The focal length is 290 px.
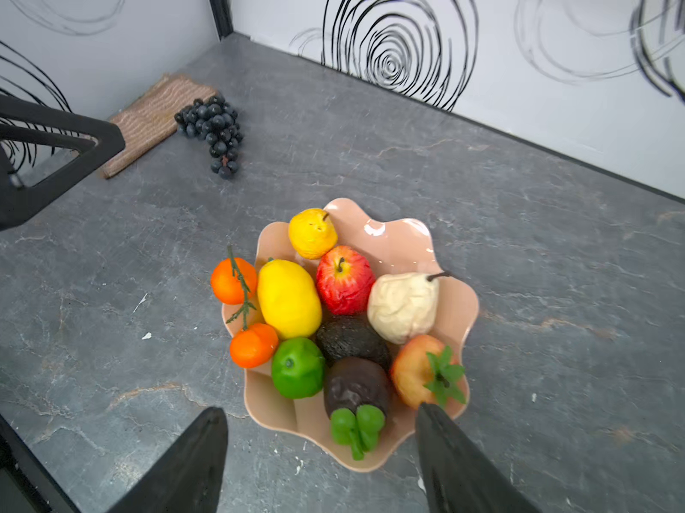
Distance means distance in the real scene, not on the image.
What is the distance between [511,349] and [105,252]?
1.742 feet

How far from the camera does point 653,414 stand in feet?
1.082

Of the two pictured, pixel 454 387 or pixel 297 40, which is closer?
pixel 454 387

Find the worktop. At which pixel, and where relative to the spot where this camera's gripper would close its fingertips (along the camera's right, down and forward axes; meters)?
[542, 355], offset (0.235, 0.057, 0.256)

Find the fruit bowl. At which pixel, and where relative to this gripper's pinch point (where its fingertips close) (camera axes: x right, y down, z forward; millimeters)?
(403, 231), offset (79, -77, 256)

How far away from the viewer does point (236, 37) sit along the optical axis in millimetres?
650

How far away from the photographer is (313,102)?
549mm

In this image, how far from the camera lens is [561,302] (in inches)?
15.11

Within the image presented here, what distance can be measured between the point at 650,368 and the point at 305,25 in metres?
0.774

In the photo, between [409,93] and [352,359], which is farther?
[409,93]

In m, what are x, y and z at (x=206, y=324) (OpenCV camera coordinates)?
(-0.165, 0.077, 0.335)

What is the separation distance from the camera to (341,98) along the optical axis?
0.561 metres

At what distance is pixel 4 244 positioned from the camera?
363mm

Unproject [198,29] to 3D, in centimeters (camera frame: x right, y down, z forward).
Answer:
(-33.8, -49.8, 64.2)

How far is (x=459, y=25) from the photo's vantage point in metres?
0.498

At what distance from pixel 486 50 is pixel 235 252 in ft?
1.693

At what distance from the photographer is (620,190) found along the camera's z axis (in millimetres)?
485

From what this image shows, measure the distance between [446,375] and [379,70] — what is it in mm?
585

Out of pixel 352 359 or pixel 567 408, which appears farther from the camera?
pixel 567 408
